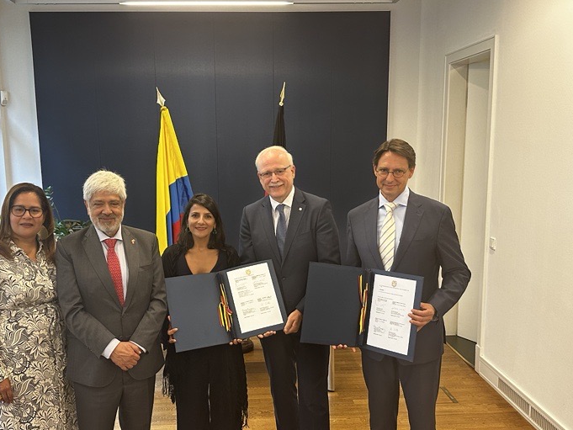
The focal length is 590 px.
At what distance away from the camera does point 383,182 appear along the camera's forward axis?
2.52m

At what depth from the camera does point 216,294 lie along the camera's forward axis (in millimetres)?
2535

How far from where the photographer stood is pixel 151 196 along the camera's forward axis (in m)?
5.69

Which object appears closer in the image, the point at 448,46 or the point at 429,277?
the point at 429,277

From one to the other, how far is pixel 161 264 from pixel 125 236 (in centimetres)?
21

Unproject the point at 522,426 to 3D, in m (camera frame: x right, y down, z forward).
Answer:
(1.47, 1.32, 3.67)

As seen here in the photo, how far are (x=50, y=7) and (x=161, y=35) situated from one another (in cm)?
105

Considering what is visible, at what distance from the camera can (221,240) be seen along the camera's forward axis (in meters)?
2.67

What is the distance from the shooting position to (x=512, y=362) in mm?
3966

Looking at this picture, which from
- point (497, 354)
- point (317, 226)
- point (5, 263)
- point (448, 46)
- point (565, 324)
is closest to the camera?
point (5, 263)

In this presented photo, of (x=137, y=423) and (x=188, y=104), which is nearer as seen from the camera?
(x=137, y=423)

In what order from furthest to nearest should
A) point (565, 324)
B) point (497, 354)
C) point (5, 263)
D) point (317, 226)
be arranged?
point (497, 354) > point (565, 324) > point (317, 226) > point (5, 263)

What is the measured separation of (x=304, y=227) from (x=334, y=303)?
15.3 inches

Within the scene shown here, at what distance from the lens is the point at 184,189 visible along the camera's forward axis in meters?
5.42

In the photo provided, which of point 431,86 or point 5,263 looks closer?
point 5,263

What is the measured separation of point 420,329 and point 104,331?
1.31 meters

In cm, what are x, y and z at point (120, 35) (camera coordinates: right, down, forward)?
(-157, -169, 555)

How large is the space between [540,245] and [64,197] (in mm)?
4206

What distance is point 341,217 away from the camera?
581cm

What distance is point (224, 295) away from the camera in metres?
2.53

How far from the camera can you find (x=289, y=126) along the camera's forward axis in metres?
5.75

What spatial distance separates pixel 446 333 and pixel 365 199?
4.88 ft

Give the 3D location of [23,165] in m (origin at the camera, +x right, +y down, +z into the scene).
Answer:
(-2.54, -0.48, 5.58)
